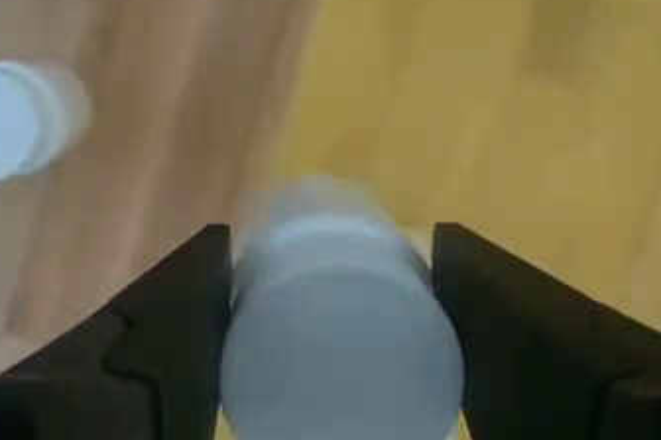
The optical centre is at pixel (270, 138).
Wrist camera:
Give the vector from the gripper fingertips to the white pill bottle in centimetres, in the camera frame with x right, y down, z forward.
[-0.1, 0.9, -2.2]
